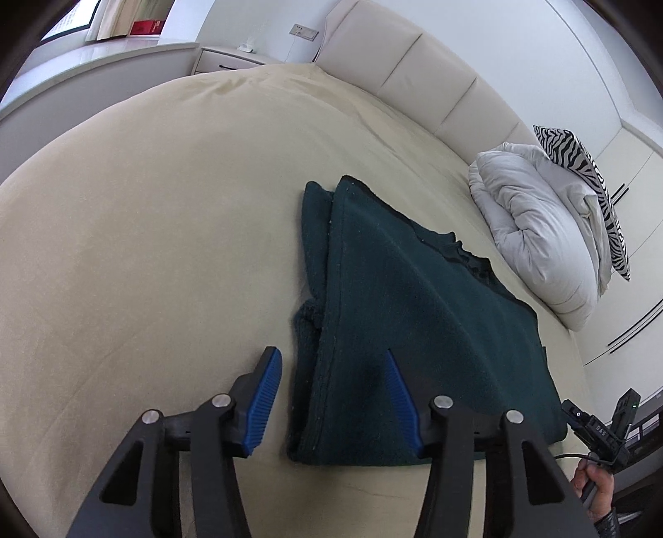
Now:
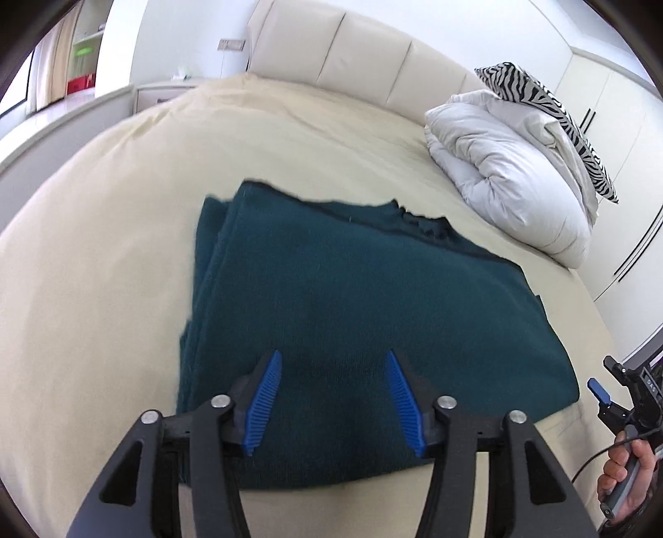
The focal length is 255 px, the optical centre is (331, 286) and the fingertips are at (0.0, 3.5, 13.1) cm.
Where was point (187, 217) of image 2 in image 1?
[288, 195]
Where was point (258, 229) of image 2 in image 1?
[365, 227]
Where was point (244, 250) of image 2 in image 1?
[357, 245]
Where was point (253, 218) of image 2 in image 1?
[359, 215]
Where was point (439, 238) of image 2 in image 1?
[481, 276]
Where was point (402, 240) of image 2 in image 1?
[459, 270]
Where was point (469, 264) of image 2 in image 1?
[502, 304]
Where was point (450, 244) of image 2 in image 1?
[488, 284]
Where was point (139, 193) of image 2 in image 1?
[235, 153]
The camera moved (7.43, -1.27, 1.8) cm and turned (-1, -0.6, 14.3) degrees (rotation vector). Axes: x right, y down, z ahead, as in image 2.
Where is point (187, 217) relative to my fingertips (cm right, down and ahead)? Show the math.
Match in image 1: (288, 195)
Lens distortion: too large to triangulate
Depth by eye ≈ 19.7 cm
Right of the camera ≈ -12.9 cm
Down from the camera ≈ -6.2 cm
Offset = (right, down, depth) - fingertips = (-12.9, -6.2, 19.7) - (0.0, 3.5, 13.1) = (-12.9, -9.7, 6.6) cm
Would closing now pinch that exact spot? no
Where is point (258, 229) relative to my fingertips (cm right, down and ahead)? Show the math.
Match in image 1: (365, 227)
Lens distortion: small
Without the rotation = (365, 227) rotated by (1, 0.6, -14.3) degrees = (352, 215)
Shift in x = 352 - 258 = 94 px
Pixels from centre = 352 - 331 = 21 px
Depth = (focal length · move right - pixels from centre · move ahead) / shift = (255 · 7.43 - 21 · 1.8) / 94 = (1894.65 - 37.8) / 94 = 1856.85 / 94 = 19.8 cm
Right of the camera ≈ -5.9 cm
Down from the camera ≈ -4.6 cm
Offset = (right, down, depth) - fingertips = (-5.9, -4.6, 19.8) - (0.0, 3.5, 13.1) = (-5.9, -8.1, 6.7) cm
Would closing now pinch that exact spot? no
